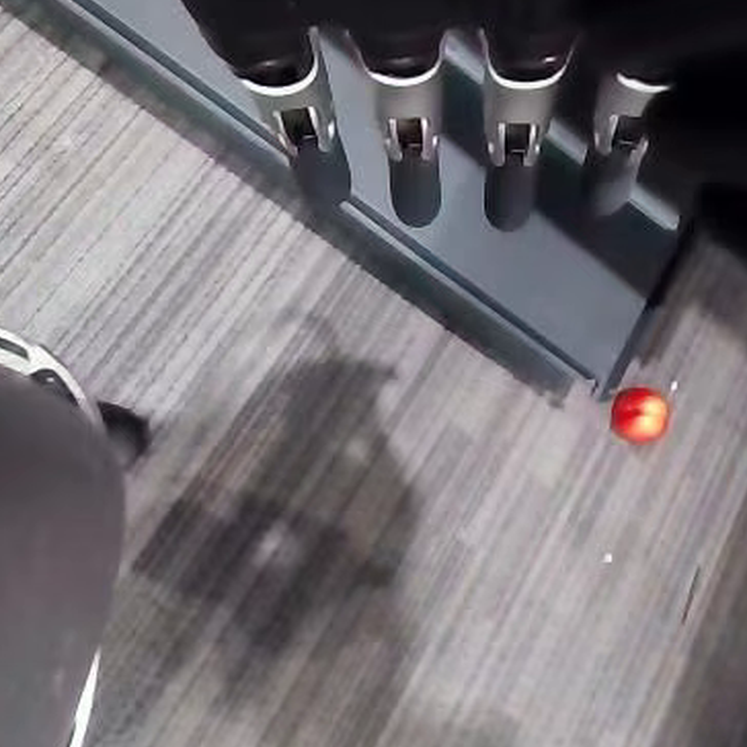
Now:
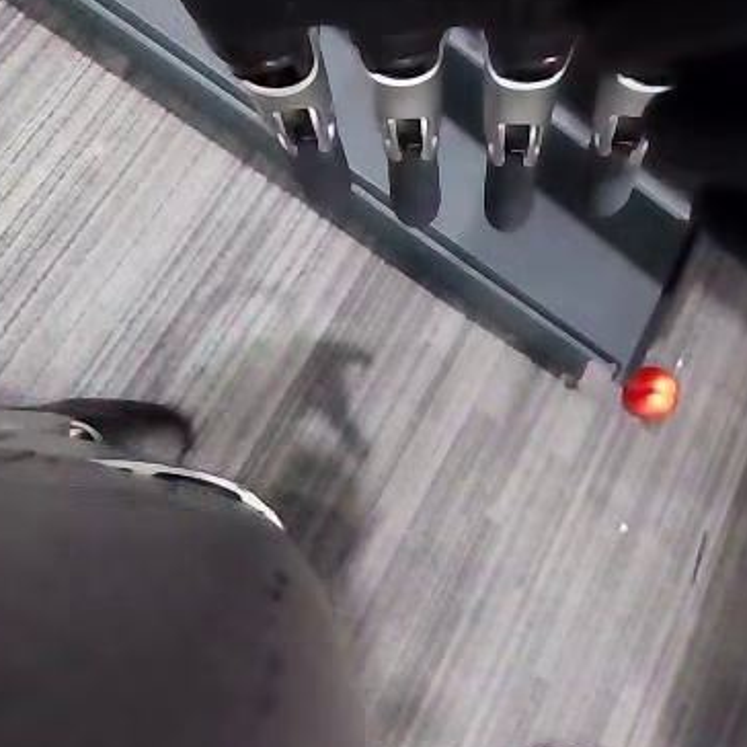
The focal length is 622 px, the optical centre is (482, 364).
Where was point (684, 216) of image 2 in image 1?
[672, 227]
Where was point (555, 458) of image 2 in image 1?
[535, 480]
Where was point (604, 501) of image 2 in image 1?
[587, 529]
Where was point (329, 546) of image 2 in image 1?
[287, 564]
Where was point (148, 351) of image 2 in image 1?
[104, 351]
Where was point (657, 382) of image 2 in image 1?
[647, 404]
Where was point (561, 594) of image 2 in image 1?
[537, 627]
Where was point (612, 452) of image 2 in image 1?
[598, 477]
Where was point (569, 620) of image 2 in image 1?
[545, 656]
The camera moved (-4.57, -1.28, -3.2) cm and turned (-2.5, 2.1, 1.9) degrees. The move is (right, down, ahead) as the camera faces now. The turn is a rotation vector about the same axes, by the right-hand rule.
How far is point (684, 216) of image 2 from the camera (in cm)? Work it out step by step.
Match in image 1: (672, 227)
Lens distortion: small
Without the rotation = (672, 227) rotated by (2.5, -2.1, -1.9) degrees = (644, 194)
Shift in x = 644 - 684 = -40 px
Pixels from centre = 644 - 482 = 162 px
Depth = (focal length × move right - pixels from centre × move ahead) / shift = (622 × (-4.57) - 162 × (-3.2)) / (-40) = (-2842.54 - (-518.4)) / (-40) = -2324.14 / (-40) = 58.1 cm
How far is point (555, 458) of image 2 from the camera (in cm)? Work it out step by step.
Match in image 1: (535, 480)
Lens distortion: small
Without the rotation = (535, 480) rotated by (2.5, -2.1, -1.9) degrees = (515, 450)
Shift in x = 515 - 555 = -40 px
Pixels from centre = 515 - 482 = 33 px
Depth = (focal length × move right - pixels from centre × move ahead) / shift = (622 × (-4.57) - 33 × (-3.2)) / (-40) = (-2842.54 - (-105.6)) / (-40) = -2736.94 / (-40) = 68.4 cm
